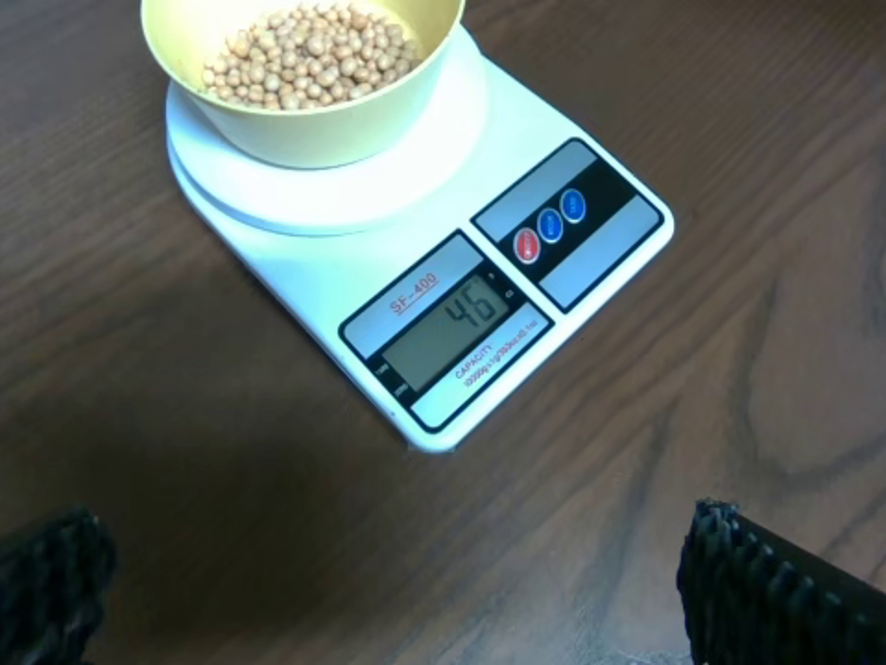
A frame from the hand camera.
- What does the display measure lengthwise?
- It's 51 mm long.
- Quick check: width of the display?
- 21 mm
